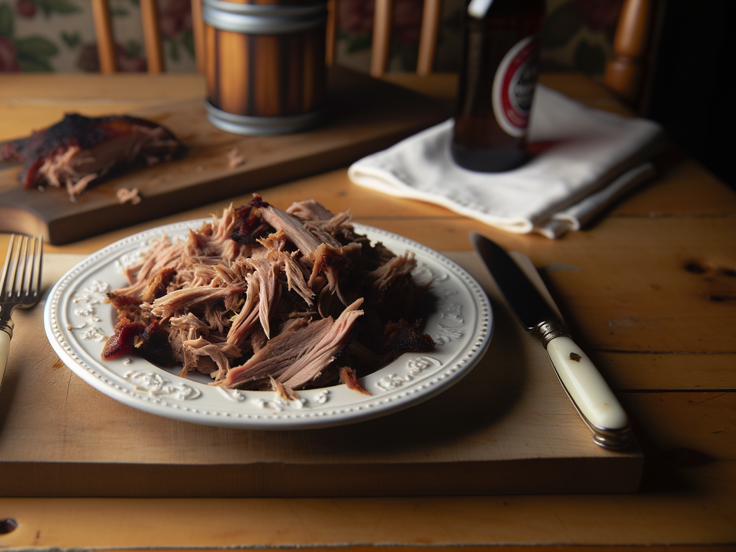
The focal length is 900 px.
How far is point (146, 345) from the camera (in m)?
0.523
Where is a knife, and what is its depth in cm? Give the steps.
Pixel: (558, 349)
Endpoints: (475, 232), (626, 445)
Span in pixels = √((626 - 475)² + (445 - 232)²) = 261 px
Actual span ≈ 15.1 cm
Distance from the camera = focal length × actual span / span in pixels = 900 × 15.1 / 261 = 52.1 cm
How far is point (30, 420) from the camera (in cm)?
49.8
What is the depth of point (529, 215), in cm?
76.9
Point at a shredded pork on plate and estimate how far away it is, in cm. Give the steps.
Pixel: (270, 302)
Endpoints: (114, 302), (424, 291)
Span in pixels = √((424 - 114)² + (302 - 291)²) = 310 px
Actual span ≈ 18.5 cm
Distance from the camera = focal length × actual span / span in pixels = 900 × 18.5 / 310 = 53.7 cm
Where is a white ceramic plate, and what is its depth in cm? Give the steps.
Pixel: (264, 410)
Endpoints: (52, 344), (481, 351)
Span in pixels = √((481 - 52)² + (351 - 344)²) = 429 px
Actual span ≈ 23.7 cm
Distance from the camera = focal length × actual span / span in pixels = 900 × 23.7 / 429 = 49.7 cm
